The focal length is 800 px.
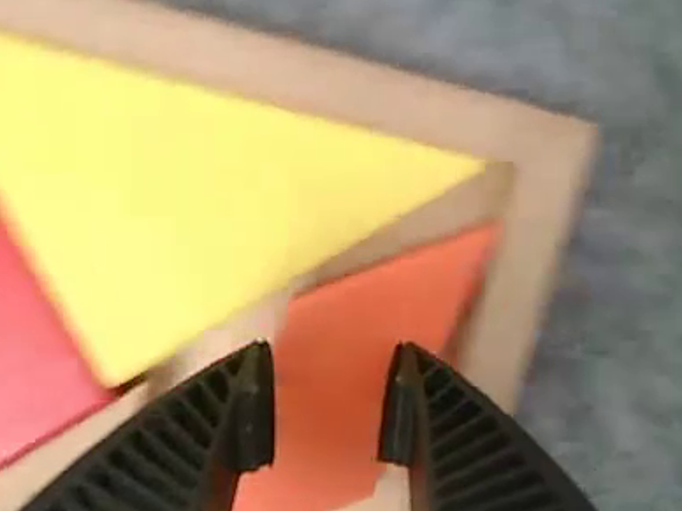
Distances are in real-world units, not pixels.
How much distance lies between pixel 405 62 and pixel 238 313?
0.050 m

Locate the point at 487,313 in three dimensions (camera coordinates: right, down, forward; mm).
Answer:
(23, 9, 128)

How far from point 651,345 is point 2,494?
0.114 metres

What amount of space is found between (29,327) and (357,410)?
0.055m

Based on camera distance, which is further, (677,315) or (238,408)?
(677,315)

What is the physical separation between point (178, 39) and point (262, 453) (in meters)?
0.064

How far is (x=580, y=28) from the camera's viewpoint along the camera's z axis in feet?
0.435

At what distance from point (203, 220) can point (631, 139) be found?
0.072 m

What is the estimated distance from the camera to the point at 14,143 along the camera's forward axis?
12.3cm

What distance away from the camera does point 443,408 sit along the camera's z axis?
0.111 m

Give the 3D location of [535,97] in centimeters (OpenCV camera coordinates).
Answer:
(3.2, -2.6, 13.4)

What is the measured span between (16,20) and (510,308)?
3.53 inches

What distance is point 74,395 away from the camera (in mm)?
128

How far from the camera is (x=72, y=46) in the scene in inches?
4.84

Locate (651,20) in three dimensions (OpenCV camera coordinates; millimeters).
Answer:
(51, -39, 133)

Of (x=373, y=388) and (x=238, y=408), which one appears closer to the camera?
(x=238, y=408)

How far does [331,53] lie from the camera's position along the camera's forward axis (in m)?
0.123

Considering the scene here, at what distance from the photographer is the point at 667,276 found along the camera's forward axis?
137 millimetres

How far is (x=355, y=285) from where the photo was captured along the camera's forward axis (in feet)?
0.421

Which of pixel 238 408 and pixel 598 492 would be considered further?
pixel 598 492

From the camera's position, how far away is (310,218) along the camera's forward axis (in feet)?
0.411
